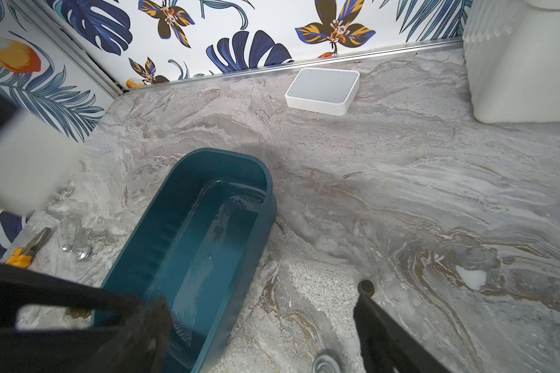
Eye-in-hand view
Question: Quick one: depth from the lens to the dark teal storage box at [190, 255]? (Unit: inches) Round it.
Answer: Depth: 12 inches.

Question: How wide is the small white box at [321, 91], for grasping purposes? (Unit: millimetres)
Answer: 109 millimetres, roughly.

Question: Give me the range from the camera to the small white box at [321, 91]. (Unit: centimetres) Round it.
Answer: Approximately 35 centimetres.

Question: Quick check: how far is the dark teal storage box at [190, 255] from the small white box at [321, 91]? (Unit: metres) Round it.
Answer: Looks like 0.31 metres.

